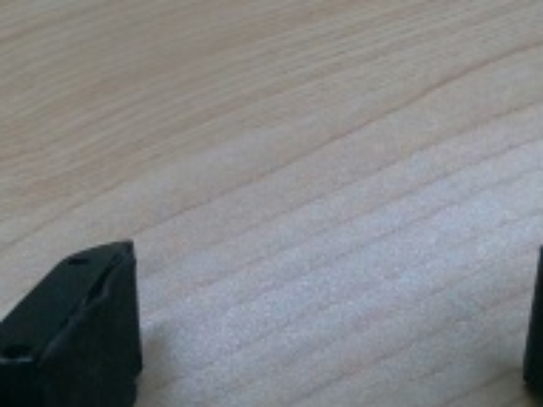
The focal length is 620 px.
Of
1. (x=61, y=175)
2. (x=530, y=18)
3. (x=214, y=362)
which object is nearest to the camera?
(x=214, y=362)

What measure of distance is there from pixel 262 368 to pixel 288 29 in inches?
3.33

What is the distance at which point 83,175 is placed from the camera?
127 mm

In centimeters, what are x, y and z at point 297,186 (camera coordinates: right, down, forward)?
(0.5, -0.3, 12.5)

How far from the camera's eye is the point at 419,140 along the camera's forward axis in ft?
0.43

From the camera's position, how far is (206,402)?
0.10 m

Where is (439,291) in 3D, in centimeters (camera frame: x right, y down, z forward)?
(3.1, 1.6, 11.2)

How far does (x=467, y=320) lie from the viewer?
0.11 meters

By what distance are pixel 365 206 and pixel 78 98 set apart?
6.8cm

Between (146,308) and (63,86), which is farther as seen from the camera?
(63,86)

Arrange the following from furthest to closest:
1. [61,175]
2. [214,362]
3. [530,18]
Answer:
1. [530,18]
2. [61,175]
3. [214,362]

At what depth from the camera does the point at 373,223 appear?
0.12 metres

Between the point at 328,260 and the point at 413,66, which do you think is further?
the point at 413,66

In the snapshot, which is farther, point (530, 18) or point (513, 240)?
point (530, 18)

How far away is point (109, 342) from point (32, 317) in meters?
0.01

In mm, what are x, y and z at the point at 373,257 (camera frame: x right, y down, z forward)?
(19, 10, 116)

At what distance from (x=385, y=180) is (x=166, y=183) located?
0.04 metres

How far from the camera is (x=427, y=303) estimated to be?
111 mm

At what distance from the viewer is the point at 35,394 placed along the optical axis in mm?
64

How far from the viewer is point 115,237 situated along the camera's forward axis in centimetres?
11.8

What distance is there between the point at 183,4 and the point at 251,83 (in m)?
0.03

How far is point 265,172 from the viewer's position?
0.13m
